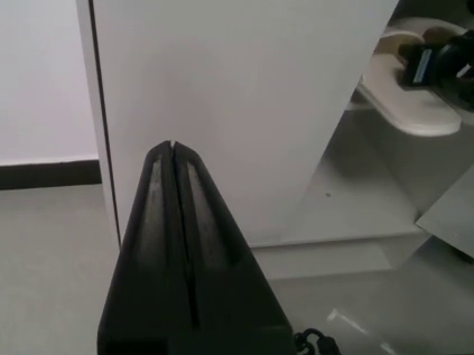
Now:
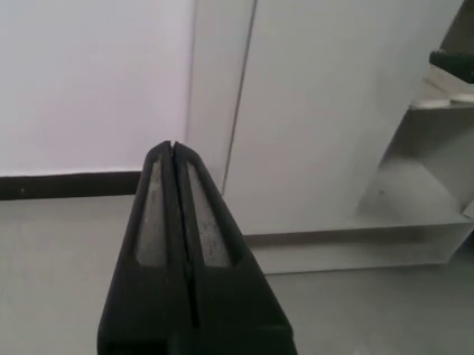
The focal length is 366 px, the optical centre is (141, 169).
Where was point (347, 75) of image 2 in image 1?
[247, 71]
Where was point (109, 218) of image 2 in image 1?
[24, 218]
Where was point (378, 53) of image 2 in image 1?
[290, 37]
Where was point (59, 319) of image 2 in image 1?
out of view
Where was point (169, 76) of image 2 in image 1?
[71, 51]
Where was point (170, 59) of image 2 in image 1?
[67, 30]
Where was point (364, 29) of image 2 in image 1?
[261, 1]
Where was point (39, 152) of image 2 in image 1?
out of view
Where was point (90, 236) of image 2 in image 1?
out of view
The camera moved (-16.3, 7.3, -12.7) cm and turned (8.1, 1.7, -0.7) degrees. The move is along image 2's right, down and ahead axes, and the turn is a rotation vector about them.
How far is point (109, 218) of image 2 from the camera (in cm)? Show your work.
Same point in image 1: (24, 218)
Lens distortion: small
Corrected for the turn = (24, 218) rotated by (-8.1, -1.7, 0.7) degrees = (7, 271)
Disparity in x = 7 - 109 = -102 px
Pixels from centre = 7 - 141 = -134 px
Depth = (focal length * move right - pixels from centre * move ahead) / disparity = (366 * (-16.3) - (-134) * (-12.7)) / (-102) = (-5965.8 - 1701.8) / (-102) = -7667.6 / (-102) = 75.2 cm
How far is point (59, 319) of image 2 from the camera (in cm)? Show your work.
Same point in image 1: out of view, so can't triangulate
Depth by eye ≈ 60.7 cm
